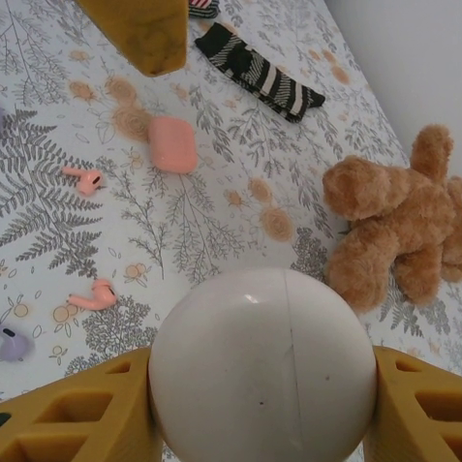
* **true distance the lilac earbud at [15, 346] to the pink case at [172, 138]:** 8.5 in
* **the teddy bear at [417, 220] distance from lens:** 16.9 in
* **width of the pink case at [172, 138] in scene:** 1.7 in
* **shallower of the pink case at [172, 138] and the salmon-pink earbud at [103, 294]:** the salmon-pink earbud
